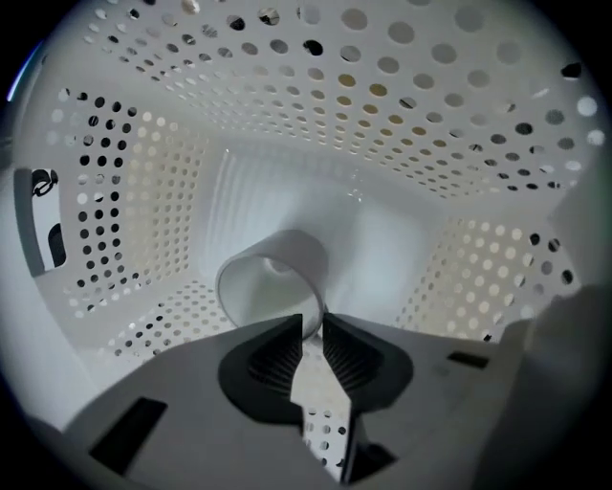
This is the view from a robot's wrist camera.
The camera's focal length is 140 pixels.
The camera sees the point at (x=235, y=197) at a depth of 175 mm.
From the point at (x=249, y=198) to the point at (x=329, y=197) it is 101 mm.
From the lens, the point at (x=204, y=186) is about 164 mm away.
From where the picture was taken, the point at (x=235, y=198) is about 175 mm away.
